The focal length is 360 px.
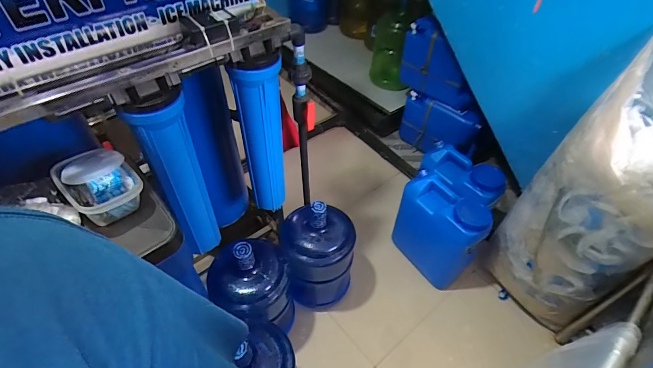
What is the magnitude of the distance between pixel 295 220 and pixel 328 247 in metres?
0.16

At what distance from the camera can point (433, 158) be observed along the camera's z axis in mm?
1380

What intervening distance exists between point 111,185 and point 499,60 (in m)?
1.28

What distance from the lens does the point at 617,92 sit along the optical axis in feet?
2.98

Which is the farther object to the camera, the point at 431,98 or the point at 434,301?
the point at 431,98

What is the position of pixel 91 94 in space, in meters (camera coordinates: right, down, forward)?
(-0.391, -0.149, 0.599)

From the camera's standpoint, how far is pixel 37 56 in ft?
1.94

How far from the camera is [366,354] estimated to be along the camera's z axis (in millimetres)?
1496

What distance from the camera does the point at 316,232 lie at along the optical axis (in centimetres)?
113.3

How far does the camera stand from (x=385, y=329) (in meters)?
1.47

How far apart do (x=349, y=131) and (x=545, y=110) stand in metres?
0.90

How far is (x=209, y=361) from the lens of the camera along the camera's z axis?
256mm

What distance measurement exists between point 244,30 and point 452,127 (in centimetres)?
121.6

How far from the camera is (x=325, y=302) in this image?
132.9 centimetres

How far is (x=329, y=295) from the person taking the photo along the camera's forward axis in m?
1.30

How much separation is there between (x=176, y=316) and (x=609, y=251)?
1.07 meters

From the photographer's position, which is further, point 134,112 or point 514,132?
point 514,132

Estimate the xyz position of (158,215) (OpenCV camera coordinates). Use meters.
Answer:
(-0.322, 0.061, 0.692)

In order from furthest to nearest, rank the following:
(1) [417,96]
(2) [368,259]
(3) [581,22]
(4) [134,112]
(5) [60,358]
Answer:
1. (1) [417,96]
2. (2) [368,259]
3. (3) [581,22]
4. (4) [134,112]
5. (5) [60,358]

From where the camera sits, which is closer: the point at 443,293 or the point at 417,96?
the point at 443,293

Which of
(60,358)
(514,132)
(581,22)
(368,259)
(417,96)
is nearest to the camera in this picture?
(60,358)

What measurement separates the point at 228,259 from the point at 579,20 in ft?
4.05

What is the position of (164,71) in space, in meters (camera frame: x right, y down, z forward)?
(-0.287, -0.199, 0.638)
